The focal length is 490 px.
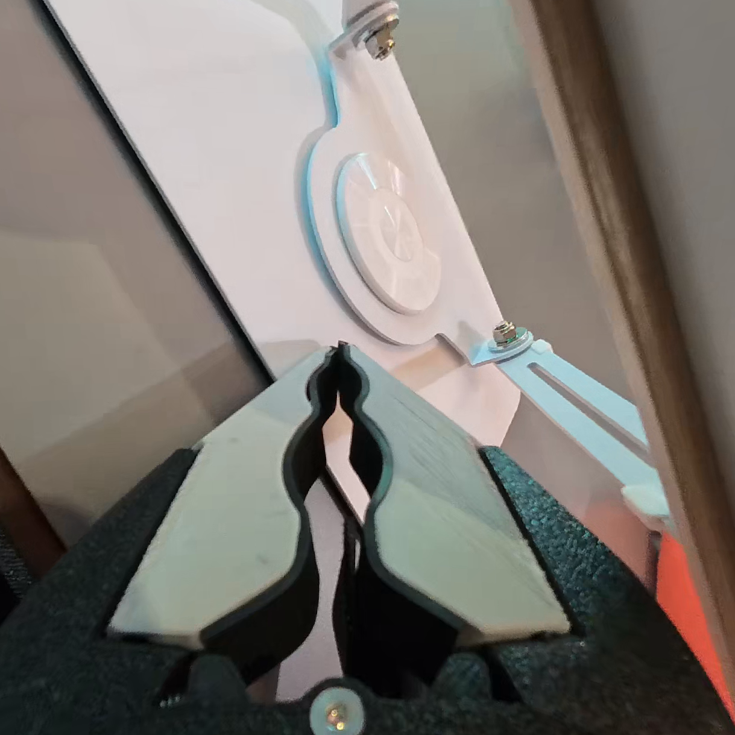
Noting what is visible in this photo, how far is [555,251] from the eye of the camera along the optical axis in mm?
409

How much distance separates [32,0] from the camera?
0.372ft

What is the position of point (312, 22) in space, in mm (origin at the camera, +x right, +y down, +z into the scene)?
(-22, -129, 196)

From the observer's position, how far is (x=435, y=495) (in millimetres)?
84

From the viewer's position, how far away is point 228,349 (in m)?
0.132

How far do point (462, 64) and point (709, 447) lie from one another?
0.336 metres

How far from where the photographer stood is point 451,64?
0.313 m

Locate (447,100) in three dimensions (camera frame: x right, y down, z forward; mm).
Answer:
(44, -150, 295)

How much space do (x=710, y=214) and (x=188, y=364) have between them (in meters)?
0.107

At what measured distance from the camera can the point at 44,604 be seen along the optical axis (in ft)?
0.204

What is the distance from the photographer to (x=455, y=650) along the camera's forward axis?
6.2cm

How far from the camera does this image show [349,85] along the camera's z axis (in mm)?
206

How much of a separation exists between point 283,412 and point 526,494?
5.2 centimetres

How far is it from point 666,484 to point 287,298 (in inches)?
4.49

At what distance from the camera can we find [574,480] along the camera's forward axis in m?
0.326

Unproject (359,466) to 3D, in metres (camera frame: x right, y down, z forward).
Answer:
(-0.002, 0.023, 0.108)

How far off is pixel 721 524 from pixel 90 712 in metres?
0.078
